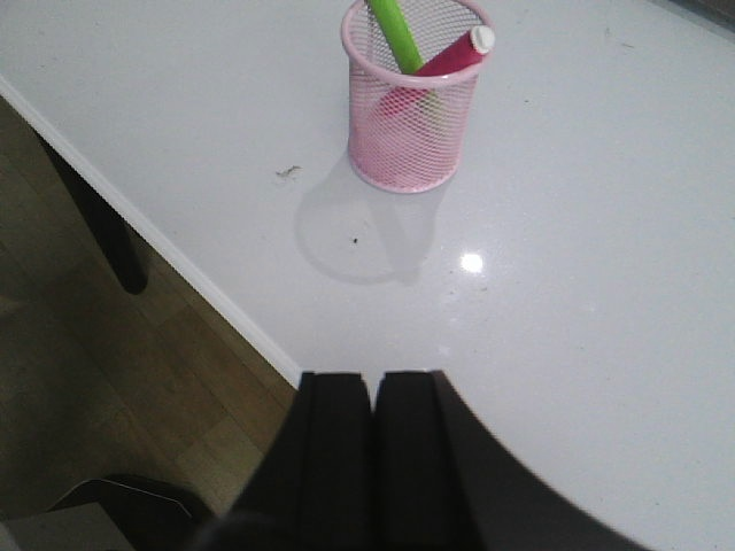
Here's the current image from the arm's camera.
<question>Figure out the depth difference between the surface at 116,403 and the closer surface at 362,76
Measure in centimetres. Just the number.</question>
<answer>80</answer>
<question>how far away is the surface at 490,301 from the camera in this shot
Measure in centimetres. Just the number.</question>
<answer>35</answer>
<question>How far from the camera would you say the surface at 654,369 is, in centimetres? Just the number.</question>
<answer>33</answer>
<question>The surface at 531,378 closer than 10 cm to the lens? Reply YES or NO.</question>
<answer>NO</answer>
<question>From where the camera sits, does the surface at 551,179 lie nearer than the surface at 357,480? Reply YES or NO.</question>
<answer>NO</answer>
